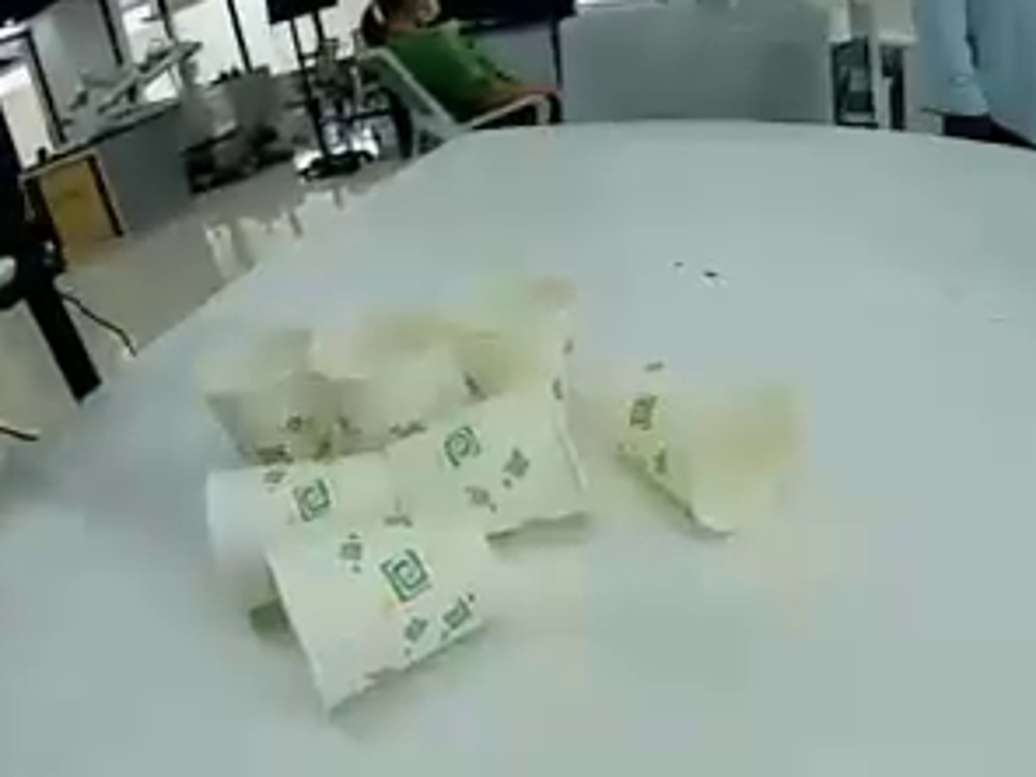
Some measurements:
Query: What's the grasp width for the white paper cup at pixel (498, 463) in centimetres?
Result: It's about 5.6 cm across.
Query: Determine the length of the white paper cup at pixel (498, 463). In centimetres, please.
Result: Around 7.8 cm long.
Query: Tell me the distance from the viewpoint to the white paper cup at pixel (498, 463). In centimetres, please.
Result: Roughly 32.5 cm from the viewpoint.
